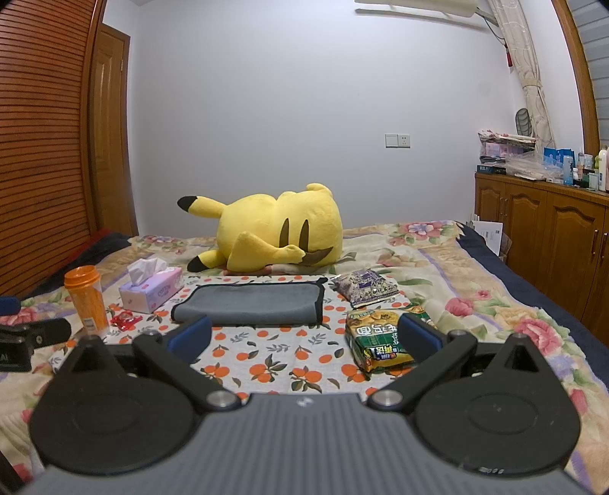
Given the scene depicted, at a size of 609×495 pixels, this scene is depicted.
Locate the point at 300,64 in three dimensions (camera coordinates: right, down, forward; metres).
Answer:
(-0.038, -1.256, 1.621)

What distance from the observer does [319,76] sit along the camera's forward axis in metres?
1.642

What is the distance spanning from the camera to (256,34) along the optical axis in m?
1.558

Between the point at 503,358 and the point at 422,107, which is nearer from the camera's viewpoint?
the point at 503,358

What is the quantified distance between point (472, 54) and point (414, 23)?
0.496 metres

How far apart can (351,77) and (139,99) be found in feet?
5.377

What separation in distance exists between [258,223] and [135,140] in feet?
5.775

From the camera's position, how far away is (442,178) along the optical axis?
1.778 meters

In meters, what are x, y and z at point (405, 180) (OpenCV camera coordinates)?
(0.686, -0.468, 1.809)

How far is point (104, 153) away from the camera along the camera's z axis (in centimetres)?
154.5

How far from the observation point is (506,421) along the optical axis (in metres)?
0.039

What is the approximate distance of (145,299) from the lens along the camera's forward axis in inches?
21.29

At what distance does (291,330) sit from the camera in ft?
1.634

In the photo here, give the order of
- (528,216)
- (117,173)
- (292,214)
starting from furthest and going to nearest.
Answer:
1. (117,173)
2. (528,216)
3. (292,214)

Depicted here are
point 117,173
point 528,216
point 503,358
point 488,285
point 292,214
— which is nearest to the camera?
point 503,358

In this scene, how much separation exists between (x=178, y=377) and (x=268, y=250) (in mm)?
703

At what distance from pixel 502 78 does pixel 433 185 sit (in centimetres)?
113.0

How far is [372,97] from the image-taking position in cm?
166.1

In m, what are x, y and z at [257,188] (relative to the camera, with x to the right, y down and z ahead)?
(-0.331, -0.415, 1.891)

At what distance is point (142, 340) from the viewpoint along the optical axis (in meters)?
0.078

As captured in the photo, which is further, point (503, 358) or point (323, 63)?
point (323, 63)

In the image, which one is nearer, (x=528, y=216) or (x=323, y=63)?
(x=528, y=216)

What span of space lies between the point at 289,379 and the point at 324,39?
202.4 centimetres
